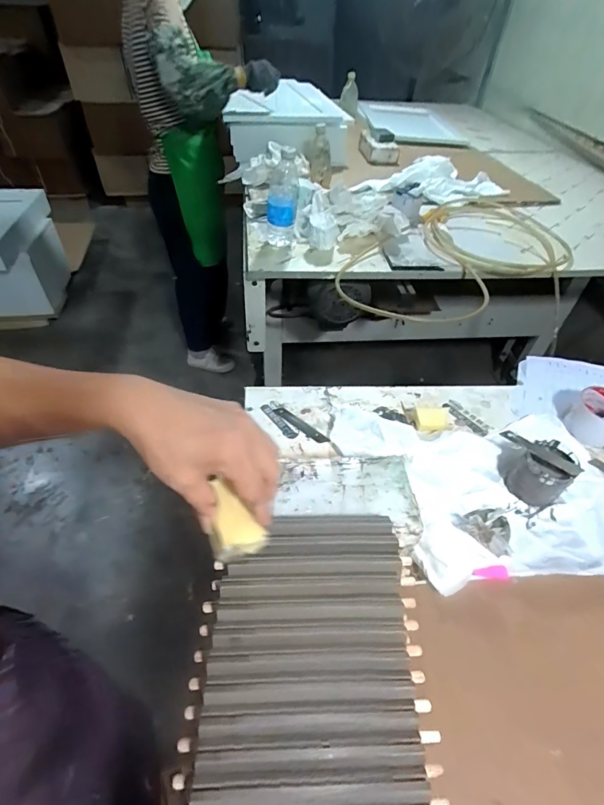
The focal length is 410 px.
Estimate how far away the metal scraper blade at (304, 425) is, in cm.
62.8
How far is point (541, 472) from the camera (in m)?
0.51
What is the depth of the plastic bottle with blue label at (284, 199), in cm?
95.6
